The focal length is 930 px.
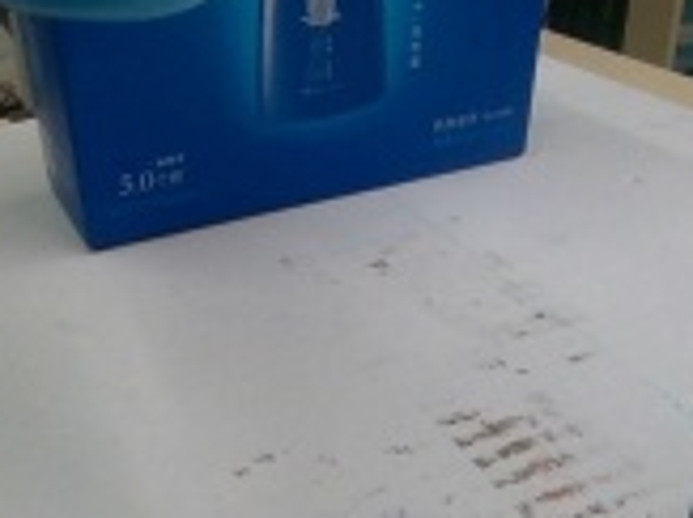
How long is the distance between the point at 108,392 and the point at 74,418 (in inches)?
0.76

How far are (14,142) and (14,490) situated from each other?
365mm

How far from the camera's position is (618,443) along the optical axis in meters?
0.32

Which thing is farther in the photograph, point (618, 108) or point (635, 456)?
point (618, 108)

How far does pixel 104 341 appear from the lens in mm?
371

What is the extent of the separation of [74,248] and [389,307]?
0.539 feet

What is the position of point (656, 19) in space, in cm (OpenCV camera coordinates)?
(73.5, -58.0, 253.9)

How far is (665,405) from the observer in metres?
0.34

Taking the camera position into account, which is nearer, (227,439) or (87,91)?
(227,439)

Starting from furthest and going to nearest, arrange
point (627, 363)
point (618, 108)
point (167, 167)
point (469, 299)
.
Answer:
point (618, 108), point (167, 167), point (469, 299), point (627, 363)

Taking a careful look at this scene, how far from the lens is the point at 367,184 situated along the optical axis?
0.50 m

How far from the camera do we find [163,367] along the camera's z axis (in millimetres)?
354

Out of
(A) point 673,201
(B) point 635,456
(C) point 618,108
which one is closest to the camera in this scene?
(B) point 635,456

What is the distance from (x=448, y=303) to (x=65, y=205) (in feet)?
0.70

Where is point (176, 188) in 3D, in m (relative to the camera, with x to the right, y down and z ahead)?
(-0.084, -0.034, 0.451)

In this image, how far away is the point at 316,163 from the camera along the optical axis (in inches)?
18.96

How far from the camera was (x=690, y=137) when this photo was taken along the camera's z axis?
564mm

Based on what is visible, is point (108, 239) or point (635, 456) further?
point (108, 239)

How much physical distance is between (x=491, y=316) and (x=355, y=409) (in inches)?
3.31

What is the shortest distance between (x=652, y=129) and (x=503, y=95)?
10.7 centimetres

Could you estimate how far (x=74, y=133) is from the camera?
16.49 inches

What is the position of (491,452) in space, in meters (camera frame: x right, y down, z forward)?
(0.045, 0.063, 0.311)

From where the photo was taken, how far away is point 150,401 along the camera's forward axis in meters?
0.34
